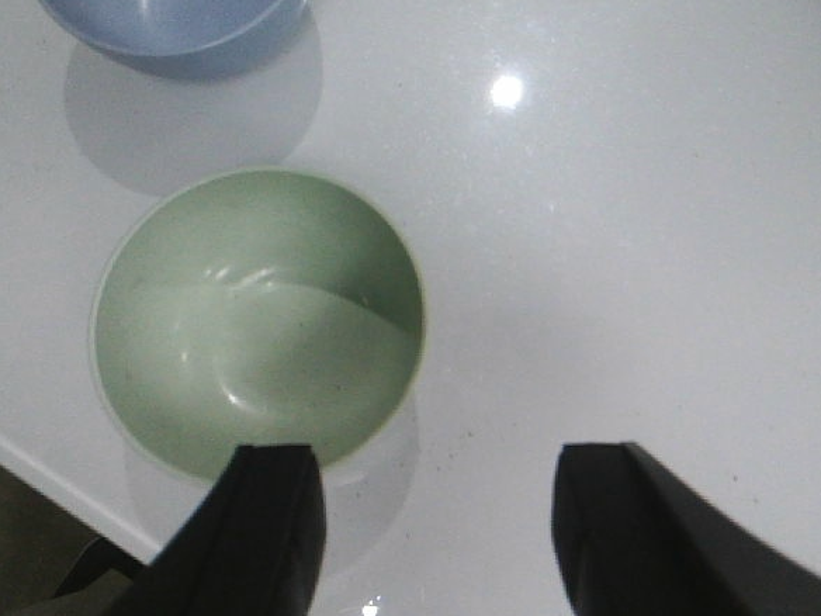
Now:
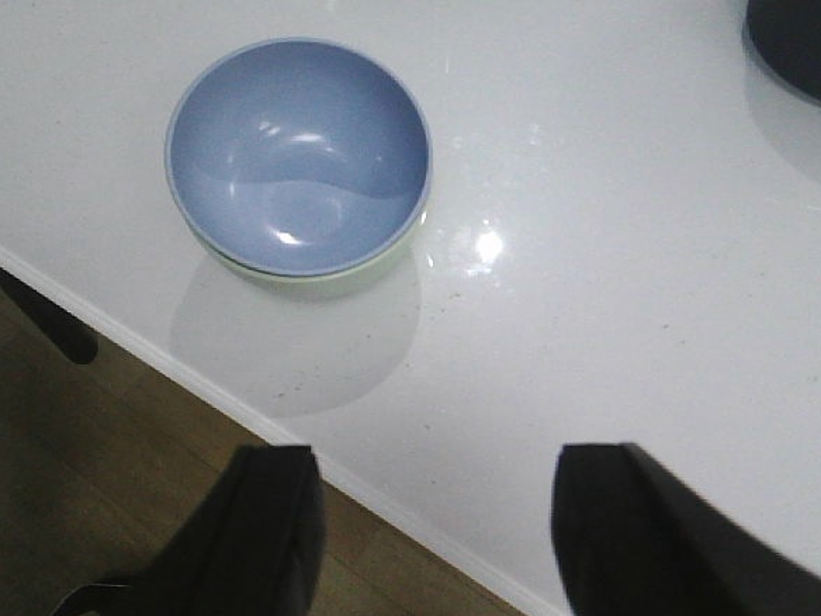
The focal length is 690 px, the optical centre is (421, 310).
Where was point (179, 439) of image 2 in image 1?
hidden
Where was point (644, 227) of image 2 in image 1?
[715, 331]
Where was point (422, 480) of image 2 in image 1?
out of view
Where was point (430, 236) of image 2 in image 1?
[436, 352]
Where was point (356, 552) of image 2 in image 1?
hidden
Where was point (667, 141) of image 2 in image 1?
[750, 194]
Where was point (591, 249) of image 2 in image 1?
[644, 367]
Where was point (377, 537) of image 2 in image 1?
hidden
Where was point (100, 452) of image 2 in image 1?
hidden
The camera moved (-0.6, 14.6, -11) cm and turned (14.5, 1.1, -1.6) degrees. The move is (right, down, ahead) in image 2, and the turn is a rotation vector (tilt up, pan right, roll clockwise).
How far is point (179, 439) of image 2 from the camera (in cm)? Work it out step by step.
In image 1: hidden, so can't triangulate
Estimated depth ≈ 112.3 cm
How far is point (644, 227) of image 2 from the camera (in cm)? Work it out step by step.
In image 1: (715, 331)
Lens distortion: small
Without the rotation = (715, 331) rotated by (-14.5, -1.1, 1.6) degrees = (708, 519)
Parallax in y = 519 - 227 = 292 px
Pixels from centre = 519 - 310 = 209 px
Depth = (focal length · move down - pixels from centre · move ahead) / parallax = (690 · 14.6 - 209 · (-11)) / 292 = (10074 - (-2299)) / 292 = 12373 / 292 = 42.4 cm
